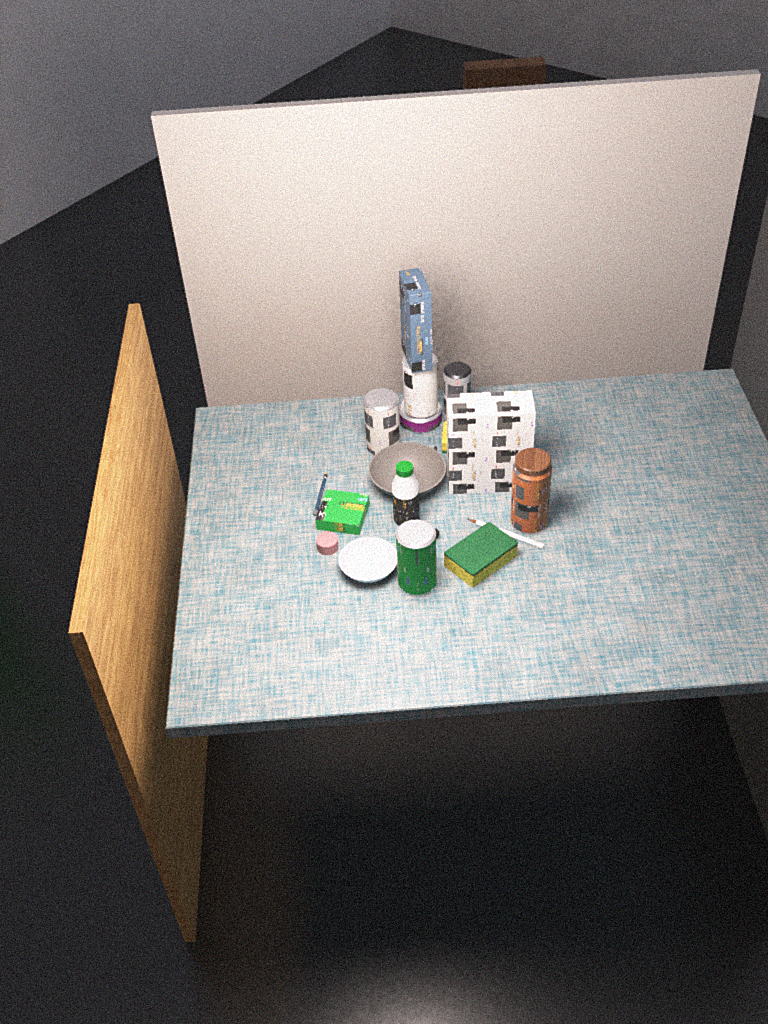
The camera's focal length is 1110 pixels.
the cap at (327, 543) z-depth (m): 1.94
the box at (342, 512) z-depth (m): 1.99
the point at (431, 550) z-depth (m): 1.81
